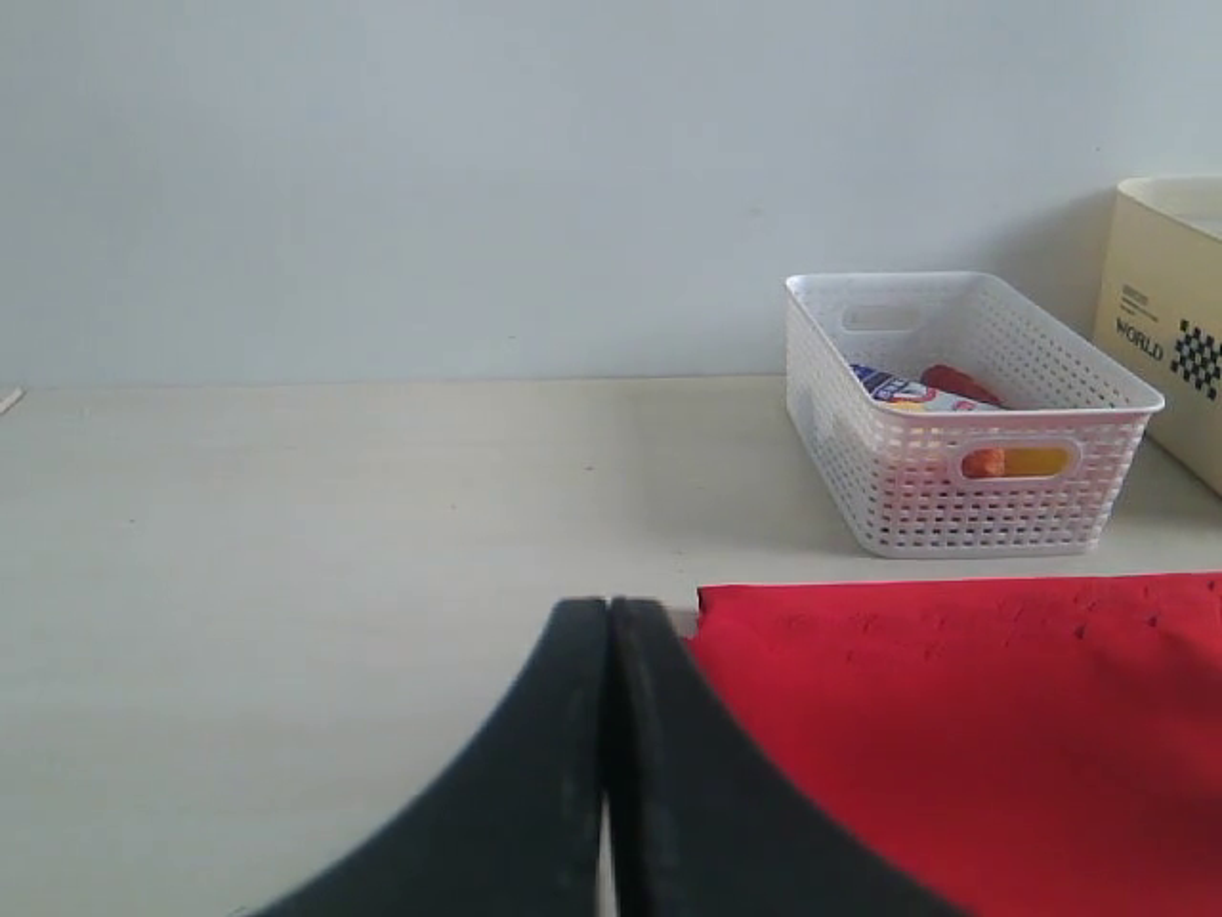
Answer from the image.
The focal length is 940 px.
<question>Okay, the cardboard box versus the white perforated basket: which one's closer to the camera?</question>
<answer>The white perforated basket</answer>
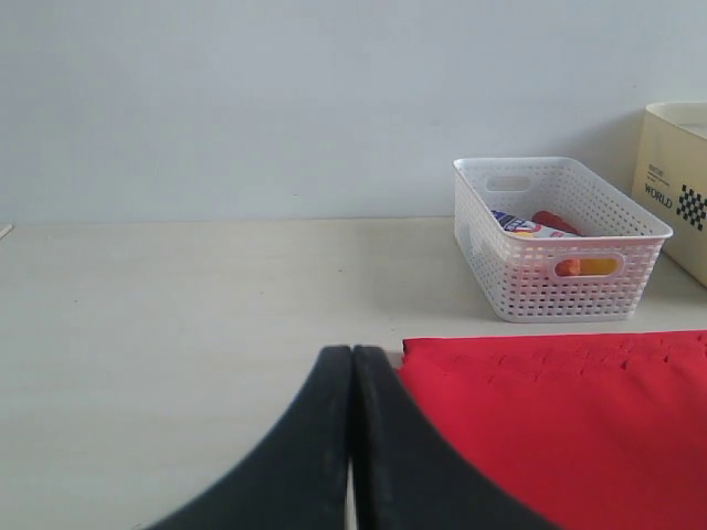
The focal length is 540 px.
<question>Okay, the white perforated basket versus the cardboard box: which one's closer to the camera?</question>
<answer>The white perforated basket</answer>
